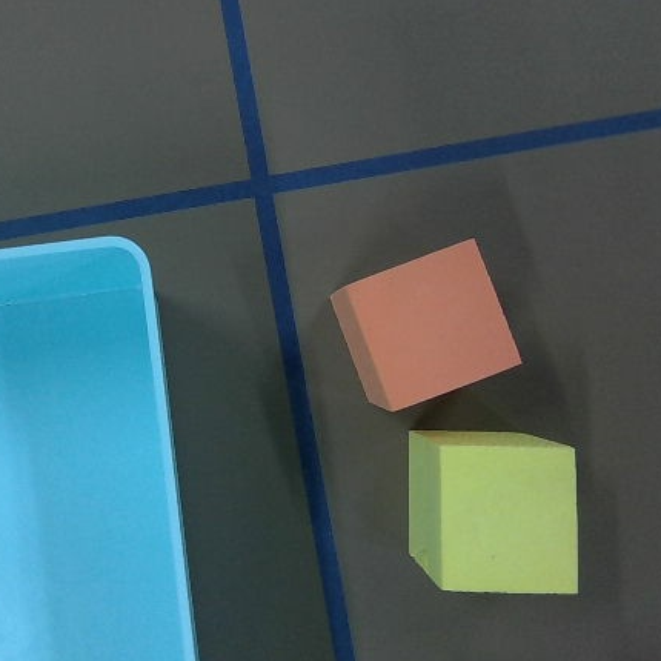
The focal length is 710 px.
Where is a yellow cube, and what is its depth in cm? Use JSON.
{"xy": [494, 501], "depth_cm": 31.9}
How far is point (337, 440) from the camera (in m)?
0.377
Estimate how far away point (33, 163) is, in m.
0.386
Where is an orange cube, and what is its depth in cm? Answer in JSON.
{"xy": [421, 322], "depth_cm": 32.2}
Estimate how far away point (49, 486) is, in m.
0.376
